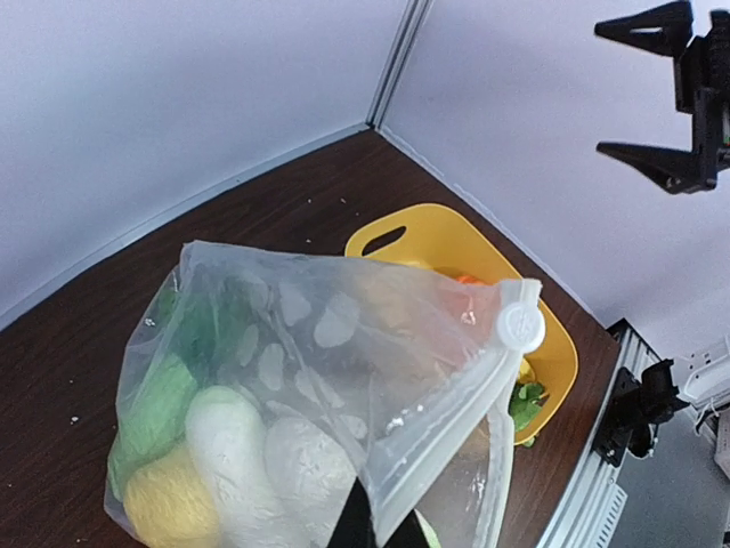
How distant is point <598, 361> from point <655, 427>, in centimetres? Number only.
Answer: 18.8
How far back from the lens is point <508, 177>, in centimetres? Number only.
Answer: 70.8
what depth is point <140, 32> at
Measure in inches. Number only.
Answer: 12.1
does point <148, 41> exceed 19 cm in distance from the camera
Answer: yes
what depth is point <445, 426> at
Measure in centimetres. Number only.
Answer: 6.4
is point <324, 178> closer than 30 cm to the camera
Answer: no
